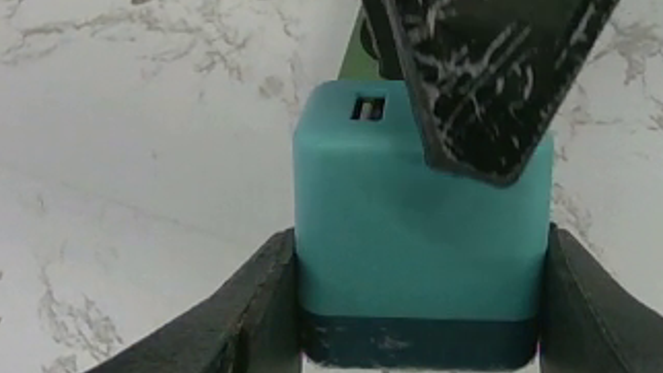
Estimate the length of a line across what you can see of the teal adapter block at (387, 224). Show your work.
Real size ≈ 3.9 cm
Edges: (295, 222), (548, 229)
Size in pixels = sqrt((548 - 295)^2 + (229 - 222)^2) = 253 px
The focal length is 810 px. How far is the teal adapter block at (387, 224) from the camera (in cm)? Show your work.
Distance = focal length * real size / size in pixels = 810 * 3.9 / 253 = 12.5 cm
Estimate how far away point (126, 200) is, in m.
0.395
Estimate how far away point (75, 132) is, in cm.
41.9
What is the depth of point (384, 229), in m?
0.123
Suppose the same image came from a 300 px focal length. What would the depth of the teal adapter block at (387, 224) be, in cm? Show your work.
Distance = focal length * real size / size in pixels = 300 * 3.9 / 253 = 4.6 cm
